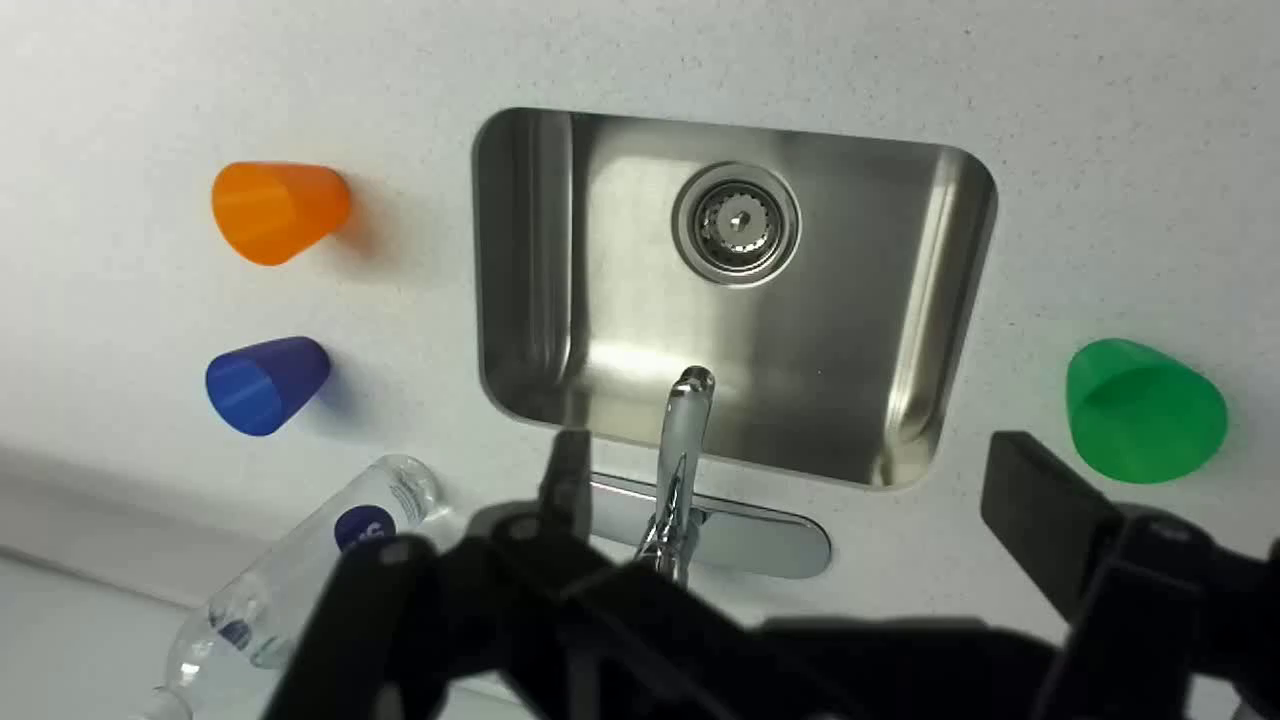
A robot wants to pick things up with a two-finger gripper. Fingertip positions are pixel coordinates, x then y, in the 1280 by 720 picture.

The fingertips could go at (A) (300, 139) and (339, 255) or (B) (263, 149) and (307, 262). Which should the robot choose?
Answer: B

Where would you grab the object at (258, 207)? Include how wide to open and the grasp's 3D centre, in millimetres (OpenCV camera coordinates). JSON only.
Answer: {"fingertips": [[258, 151], [305, 263]], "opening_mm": 90, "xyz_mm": [-284, -121, 578]}

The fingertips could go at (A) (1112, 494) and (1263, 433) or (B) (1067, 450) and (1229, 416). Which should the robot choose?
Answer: B

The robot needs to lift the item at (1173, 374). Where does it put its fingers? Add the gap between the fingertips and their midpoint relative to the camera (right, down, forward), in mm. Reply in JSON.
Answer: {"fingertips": [[1060, 430], [1202, 359]], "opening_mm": 90, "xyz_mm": [314, 22, 476]}

